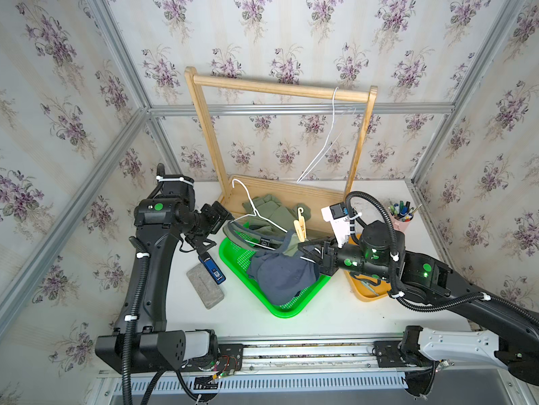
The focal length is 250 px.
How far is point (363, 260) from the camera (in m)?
0.49
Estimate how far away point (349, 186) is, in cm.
89.4
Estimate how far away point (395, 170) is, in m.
1.25
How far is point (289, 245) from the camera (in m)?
0.60
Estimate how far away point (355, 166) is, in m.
0.82
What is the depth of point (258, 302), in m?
0.77
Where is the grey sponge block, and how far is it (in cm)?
(211, 293), 84.2 cm
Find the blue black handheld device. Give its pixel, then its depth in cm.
(219, 279), 88.3 cm
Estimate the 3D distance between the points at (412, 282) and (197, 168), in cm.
107.9
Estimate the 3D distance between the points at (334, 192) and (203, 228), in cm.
67.6
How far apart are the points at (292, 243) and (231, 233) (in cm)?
25.1
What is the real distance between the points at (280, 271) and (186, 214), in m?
0.41
